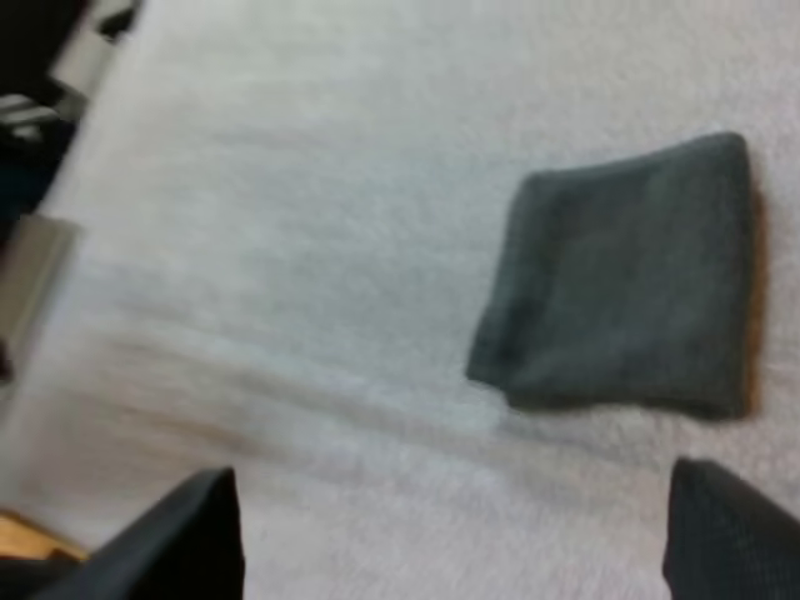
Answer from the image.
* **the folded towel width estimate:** 14.9cm
